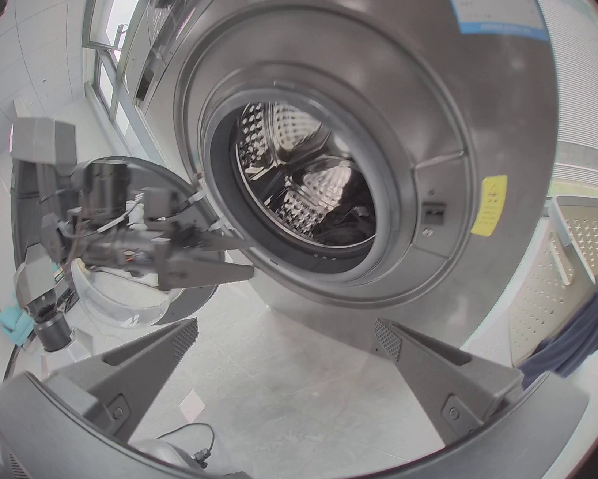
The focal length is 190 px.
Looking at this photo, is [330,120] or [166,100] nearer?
[330,120]

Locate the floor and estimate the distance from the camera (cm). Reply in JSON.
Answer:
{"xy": [285, 328], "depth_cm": 61.3}

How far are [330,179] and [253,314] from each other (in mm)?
557

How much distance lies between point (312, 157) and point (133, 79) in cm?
46.9

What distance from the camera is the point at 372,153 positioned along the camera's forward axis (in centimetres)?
14.5

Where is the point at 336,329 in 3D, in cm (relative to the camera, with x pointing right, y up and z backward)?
(9.7, -22.8, -46.0)

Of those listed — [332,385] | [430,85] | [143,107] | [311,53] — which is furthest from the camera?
[332,385]

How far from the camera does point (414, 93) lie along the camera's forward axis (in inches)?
3.82

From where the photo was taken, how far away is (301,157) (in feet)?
1.725

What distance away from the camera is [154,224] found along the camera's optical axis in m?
0.163

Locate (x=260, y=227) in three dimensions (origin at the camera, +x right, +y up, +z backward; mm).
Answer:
(-84, 26, -408)

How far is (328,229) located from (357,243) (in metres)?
0.063

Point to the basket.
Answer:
(572, 244)

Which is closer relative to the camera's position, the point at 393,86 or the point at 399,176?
the point at 393,86

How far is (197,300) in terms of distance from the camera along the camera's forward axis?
0.443 m

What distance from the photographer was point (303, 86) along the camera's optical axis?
0.132 meters

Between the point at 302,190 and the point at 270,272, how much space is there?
297 millimetres

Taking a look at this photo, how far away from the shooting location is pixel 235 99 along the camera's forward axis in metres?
0.168

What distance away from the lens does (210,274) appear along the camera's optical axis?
15.1cm
